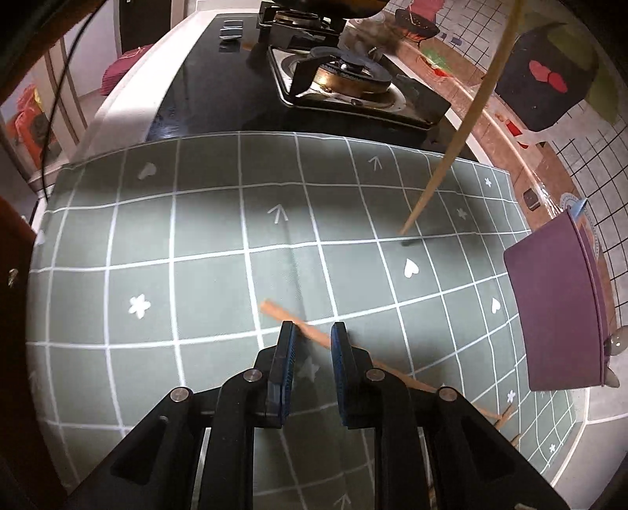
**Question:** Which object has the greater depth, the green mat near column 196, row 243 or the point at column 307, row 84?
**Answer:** That would be the point at column 307, row 84.

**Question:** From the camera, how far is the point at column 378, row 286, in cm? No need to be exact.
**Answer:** Close to 16cm.

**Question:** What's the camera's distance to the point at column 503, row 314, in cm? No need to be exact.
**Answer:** About 18cm.

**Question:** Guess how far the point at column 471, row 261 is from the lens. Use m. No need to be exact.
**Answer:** Depth: 0.19m.

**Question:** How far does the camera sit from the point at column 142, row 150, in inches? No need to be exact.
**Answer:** Somewhere near 5in.

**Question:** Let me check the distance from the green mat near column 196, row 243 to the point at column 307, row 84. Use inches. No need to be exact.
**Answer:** I'd say 7in.

